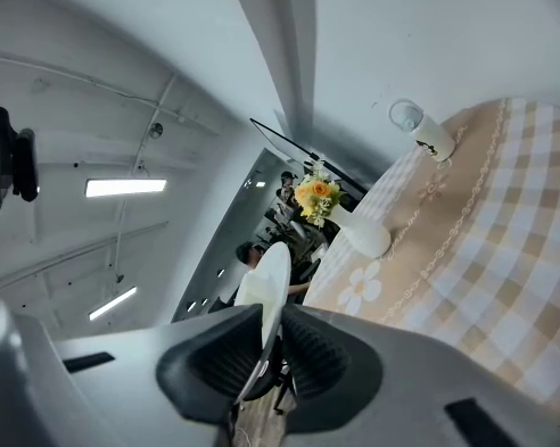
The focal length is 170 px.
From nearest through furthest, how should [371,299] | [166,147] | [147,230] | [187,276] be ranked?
[371,299]
[166,147]
[147,230]
[187,276]

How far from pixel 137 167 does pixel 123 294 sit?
9.278 ft

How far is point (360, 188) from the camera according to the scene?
1.21 meters

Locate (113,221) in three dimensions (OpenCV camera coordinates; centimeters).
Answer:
(-283.0, -2.8, 219.6)

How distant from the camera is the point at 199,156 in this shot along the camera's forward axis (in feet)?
10.55

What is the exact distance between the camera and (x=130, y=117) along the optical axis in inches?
56.24

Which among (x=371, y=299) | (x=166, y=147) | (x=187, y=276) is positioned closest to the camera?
(x=371, y=299)

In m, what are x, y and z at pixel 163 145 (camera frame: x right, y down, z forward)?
(-1.797, -1.220, 2.188)

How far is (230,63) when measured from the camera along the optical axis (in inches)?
28.45

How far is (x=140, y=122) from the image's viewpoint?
1596 millimetres

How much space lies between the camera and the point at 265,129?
4.220ft

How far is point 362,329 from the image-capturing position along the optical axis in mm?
70

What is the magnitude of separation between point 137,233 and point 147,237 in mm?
418

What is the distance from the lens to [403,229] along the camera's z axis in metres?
0.43

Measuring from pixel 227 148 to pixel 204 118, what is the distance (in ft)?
2.57

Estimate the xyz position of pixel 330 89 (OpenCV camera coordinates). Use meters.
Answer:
(0.281, -0.724, 0.771)

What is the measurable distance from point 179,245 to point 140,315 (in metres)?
3.15

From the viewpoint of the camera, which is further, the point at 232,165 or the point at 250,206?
the point at 250,206

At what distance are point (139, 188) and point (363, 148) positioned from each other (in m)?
2.67

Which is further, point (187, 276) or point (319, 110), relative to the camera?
point (187, 276)

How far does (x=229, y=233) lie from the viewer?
4.29 m

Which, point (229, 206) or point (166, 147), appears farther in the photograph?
point (229, 206)

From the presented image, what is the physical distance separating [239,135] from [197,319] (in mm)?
3588
